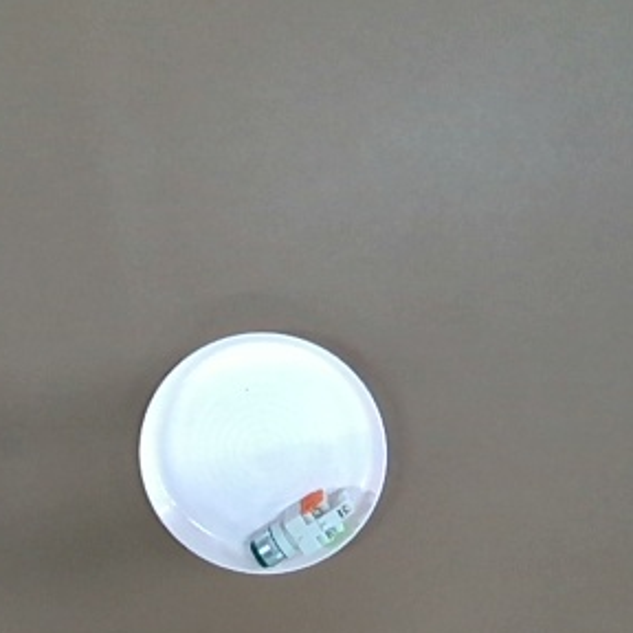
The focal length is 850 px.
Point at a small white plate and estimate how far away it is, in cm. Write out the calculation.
Location: (264, 420)
Edge pixels: (139, 453), (385, 453)
Apparent size = 385 − 139 = 246 px
Actual size ≈ 18.5 cm
Depth = focal length × actual size / apparent size = 850 × 18.5 / 246 = 63.9 cm
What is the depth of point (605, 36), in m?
0.597
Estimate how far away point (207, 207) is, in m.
0.624
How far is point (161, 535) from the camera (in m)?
0.665
